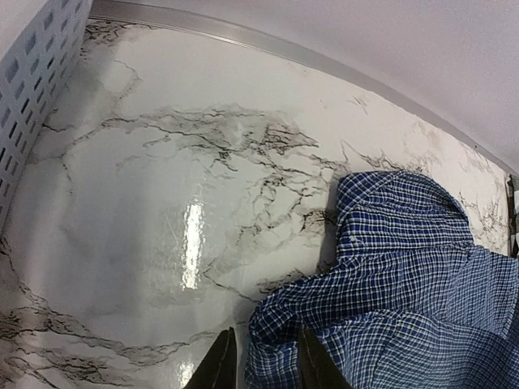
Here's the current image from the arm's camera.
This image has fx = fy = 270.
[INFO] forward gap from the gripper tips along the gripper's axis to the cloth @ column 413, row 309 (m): 0.068
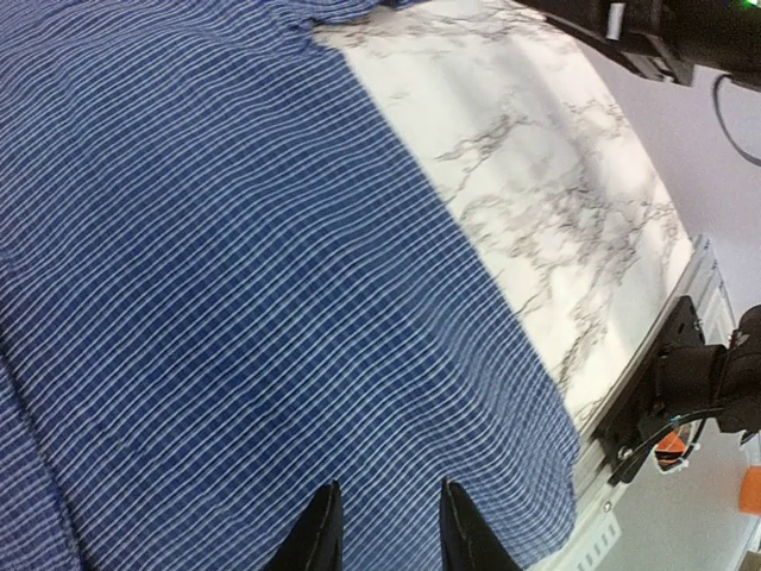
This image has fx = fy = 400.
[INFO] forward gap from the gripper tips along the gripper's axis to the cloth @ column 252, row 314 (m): 0.103
